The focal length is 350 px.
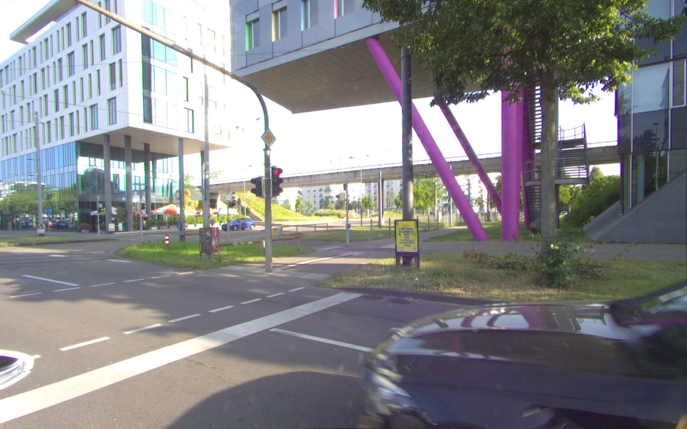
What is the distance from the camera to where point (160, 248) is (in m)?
16.1

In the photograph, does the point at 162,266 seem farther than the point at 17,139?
No

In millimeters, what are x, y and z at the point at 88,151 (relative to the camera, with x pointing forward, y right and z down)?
(43634, -31678, -8273)

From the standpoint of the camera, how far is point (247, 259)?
42.8 ft

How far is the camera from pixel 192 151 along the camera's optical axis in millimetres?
50626

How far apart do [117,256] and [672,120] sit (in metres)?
24.8

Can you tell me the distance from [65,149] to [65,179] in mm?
3612

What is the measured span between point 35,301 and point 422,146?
1776 centimetres

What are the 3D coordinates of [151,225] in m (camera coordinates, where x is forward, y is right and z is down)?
(41.62, -22.75, 0.49)

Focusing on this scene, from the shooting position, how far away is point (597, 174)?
210 feet

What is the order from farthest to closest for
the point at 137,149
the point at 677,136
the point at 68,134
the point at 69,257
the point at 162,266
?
1. the point at 137,149
2. the point at 68,134
3. the point at 677,136
4. the point at 69,257
5. the point at 162,266

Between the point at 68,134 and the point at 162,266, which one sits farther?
the point at 68,134

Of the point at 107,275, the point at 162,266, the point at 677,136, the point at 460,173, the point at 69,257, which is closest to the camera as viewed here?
the point at 107,275

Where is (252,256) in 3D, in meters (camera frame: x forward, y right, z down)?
(13.54, -3.52, 1.33)

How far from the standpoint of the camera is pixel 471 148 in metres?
30.9

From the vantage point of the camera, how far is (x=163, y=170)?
51.7m

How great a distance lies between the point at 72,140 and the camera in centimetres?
4334

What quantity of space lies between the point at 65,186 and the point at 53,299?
48281 mm

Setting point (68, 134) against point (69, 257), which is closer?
point (69, 257)

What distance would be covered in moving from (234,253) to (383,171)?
106ft

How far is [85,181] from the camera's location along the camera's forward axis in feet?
143

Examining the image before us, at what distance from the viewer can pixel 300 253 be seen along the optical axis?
14871 millimetres

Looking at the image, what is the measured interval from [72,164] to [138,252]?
128 feet
